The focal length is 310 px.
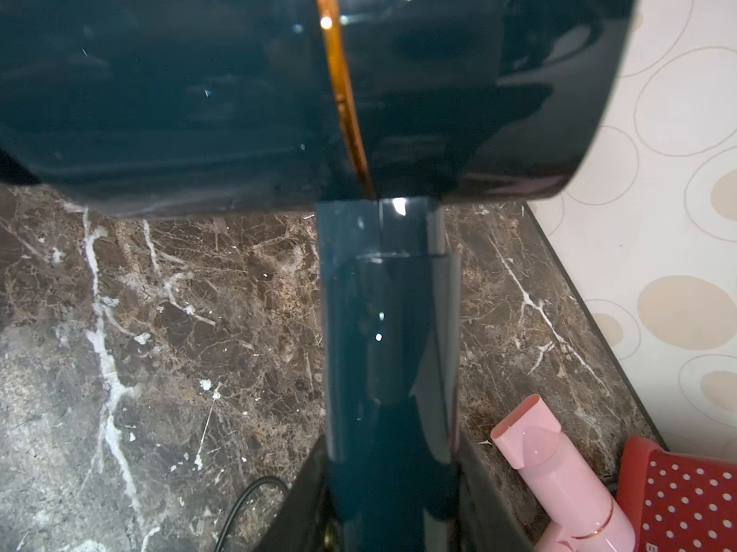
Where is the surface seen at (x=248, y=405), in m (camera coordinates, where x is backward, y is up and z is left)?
(-0.287, -0.109, 0.106)

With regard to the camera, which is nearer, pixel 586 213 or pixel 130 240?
pixel 130 240

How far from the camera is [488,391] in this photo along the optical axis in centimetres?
36.9

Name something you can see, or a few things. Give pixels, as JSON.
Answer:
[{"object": "handle", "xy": [386, 335]}]

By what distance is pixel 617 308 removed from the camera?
46.4 cm

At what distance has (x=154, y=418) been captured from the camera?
0.265 meters

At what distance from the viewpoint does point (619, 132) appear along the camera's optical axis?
1.268 ft

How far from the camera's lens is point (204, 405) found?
0.277 metres

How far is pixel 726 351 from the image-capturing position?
36.8 cm

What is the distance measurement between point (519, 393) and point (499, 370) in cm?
3.9

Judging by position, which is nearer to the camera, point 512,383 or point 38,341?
point 38,341

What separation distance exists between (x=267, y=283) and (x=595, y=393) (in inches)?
18.39

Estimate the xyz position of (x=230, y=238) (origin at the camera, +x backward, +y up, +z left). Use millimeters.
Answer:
(-324, 36, 138)

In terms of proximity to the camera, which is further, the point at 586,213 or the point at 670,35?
the point at 586,213

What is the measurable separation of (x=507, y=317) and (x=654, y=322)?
0.234 metres

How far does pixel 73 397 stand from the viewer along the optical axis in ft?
0.833

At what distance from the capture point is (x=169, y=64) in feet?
0.171

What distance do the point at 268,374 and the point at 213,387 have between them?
46 millimetres
